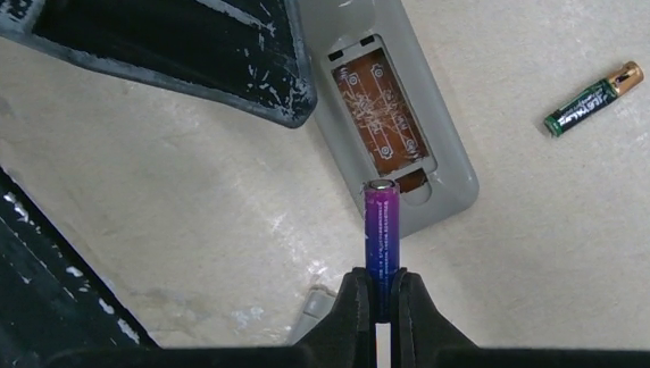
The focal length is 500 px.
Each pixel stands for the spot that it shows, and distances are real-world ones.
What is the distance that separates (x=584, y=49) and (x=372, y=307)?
0.510 feet

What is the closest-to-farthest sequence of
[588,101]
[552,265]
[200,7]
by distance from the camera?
[200,7], [588,101], [552,265]

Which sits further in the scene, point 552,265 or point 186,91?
point 552,265

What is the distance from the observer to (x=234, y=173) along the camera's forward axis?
218 millimetres

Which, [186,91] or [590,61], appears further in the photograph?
[590,61]

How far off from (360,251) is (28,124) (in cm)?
14.9

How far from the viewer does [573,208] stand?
0.206 m

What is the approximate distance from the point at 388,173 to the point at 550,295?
9.7 cm

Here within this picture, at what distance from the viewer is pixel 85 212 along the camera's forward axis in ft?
0.750

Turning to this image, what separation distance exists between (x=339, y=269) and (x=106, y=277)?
104mm

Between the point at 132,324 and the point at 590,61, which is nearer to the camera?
the point at 590,61

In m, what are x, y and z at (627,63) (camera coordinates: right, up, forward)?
(0.124, 0.050, 0.186)

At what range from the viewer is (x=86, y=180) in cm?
22.5

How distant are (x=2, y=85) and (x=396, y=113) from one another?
0.162 meters

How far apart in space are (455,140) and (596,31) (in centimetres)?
7.5

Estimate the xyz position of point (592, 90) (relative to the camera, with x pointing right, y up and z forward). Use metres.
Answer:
(0.109, 0.038, 0.189)

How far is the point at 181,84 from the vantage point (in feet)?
0.420

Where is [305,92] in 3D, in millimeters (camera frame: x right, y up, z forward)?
(-5, 27, 149)

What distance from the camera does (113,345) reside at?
0.779 ft

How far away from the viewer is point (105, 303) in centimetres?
23.4

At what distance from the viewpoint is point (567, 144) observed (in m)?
0.201

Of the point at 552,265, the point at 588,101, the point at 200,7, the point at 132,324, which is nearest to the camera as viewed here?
the point at 200,7

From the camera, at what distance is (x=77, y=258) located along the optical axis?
0.768ft
